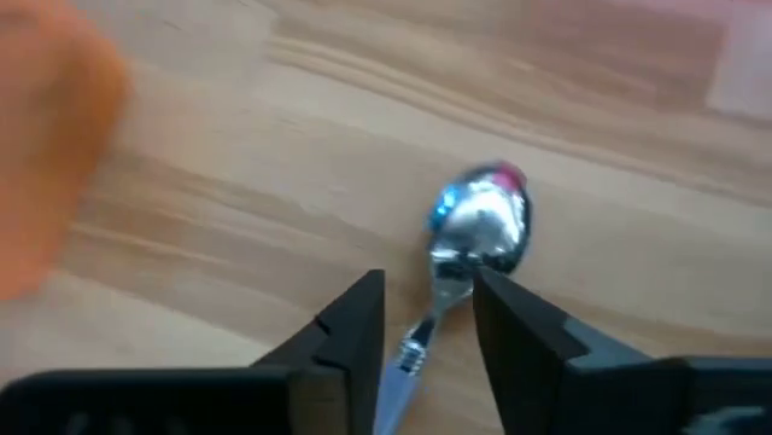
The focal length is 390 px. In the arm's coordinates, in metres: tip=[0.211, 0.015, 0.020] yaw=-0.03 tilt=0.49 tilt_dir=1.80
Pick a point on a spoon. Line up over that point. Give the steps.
Spoon: at (478, 224)
Going straight down, the gripper lands at: (434, 280)
Gap right in the picture ≈ 0.015 m
Gap up in the picture ≈ 0.019 m
Picture right, in the arm's axes = (cos(yaw), sin(yaw)) = (cos(-0.03), sin(-0.03)) = (1.000, -0.030)
Picture up, in the arm's axes = (-sin(yaw), cos(yaw)) = (0.030, 1.000)
Move = gap right × picture right + gap up × picture up = 0.015 × (1.000, -0.030) + 0.019 × (0.030, 1.000) = (0.016, 0.019) m
Target = tip + move = (0.211, 0.015) + (0.016, 0.019) = (0.227, 0.034) m
Distance to move = √(0.016² + 0.019²) = 0.025 m
Already lined up (within 0.02 m)? 0.025 ≥ 0.02, so no
